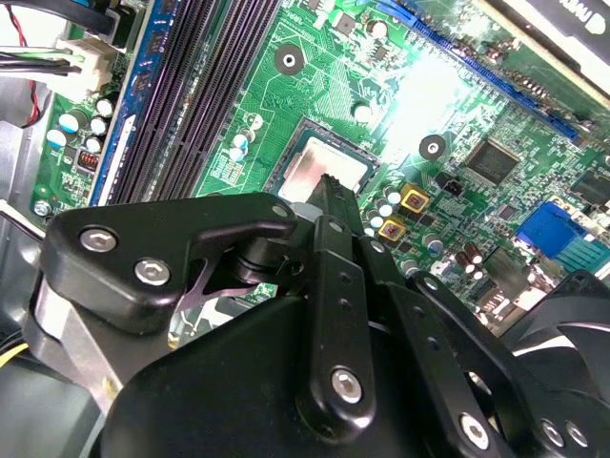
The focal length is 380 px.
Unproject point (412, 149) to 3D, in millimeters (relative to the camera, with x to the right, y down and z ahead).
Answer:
(50, -35, 173)

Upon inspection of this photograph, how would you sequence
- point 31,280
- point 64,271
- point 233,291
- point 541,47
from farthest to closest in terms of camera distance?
point 31,280, point 233,291, point 541,47, point 64,271

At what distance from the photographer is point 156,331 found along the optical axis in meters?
0.073

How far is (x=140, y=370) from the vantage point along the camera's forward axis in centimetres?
6.1

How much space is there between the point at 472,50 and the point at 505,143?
6.2 cm

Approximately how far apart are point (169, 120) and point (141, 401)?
13.1cm

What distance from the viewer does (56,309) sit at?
7.2cm

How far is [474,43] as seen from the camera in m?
0.117

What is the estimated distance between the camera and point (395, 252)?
0.659 feet

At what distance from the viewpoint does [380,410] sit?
7.1 cm

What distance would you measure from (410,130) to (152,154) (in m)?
0.115

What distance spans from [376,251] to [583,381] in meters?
0.091

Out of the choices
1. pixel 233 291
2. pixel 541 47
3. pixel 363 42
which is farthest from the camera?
pixel 363 42

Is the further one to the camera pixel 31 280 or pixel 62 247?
pixel 31 280

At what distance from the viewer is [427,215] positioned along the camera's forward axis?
0.625 feet

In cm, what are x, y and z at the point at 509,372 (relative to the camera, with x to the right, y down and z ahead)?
(5.5, 3.9, 10.0)

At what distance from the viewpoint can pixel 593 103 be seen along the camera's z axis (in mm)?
99

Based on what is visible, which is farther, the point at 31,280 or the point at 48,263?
the point at 31,280

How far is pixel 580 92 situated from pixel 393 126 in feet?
0.260

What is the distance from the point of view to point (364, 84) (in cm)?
15.9

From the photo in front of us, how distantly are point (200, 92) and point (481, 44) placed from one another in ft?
0.345

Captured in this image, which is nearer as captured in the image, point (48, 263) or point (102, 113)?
point (48, 263)

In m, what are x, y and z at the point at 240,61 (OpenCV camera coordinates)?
(-0.025, -0.066, 0.151)
